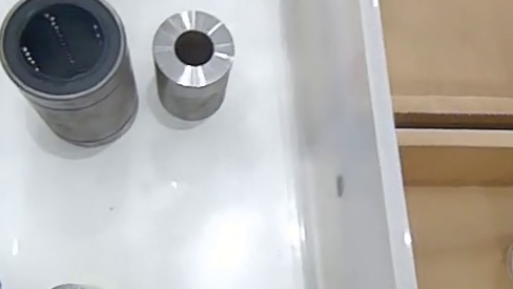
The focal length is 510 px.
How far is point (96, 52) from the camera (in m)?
0.232
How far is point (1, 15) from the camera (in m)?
0.274
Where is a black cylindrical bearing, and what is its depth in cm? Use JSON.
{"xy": [62, 44], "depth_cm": 23.7}
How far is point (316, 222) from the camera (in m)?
0.271
